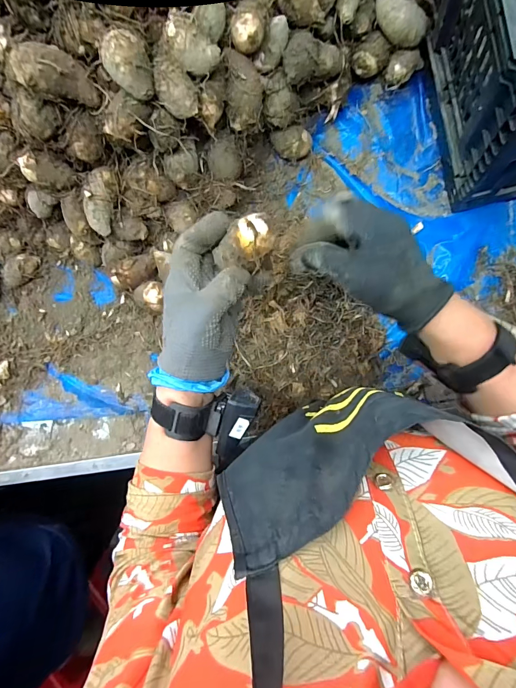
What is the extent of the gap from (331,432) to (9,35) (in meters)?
0.484

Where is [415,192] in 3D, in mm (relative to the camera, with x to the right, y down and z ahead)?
(221, -214, 494)

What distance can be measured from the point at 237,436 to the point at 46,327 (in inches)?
15.09

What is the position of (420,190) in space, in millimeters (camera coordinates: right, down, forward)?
(228, -215, 493)

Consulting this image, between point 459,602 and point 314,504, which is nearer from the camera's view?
point 459,602

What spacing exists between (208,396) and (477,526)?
0.228 metres

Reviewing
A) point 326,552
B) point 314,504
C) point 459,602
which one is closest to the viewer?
point 459,602

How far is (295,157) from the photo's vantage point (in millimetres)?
492

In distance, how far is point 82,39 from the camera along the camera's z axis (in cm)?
34.9

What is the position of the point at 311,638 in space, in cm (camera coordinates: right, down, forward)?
(2.7, 14.6, 17.4)

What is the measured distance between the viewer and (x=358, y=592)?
7.29 inches

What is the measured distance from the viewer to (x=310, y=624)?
17.9 cm

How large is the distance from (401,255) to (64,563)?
0.714 metres

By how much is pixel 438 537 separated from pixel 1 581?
2.066ft

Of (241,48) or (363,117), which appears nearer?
(241,48)

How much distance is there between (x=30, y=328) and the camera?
1.779 ft

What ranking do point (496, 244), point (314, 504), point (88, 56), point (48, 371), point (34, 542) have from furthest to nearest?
point (34, 542), point (48, 371), point (496, 244), point (88, 56), point (314, 504)

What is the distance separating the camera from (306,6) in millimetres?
399

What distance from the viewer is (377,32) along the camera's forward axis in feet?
1.477

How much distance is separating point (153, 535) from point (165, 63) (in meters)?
0.457

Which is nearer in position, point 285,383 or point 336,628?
point 336,628

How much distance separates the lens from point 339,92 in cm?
48.2

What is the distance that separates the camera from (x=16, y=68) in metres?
0.334
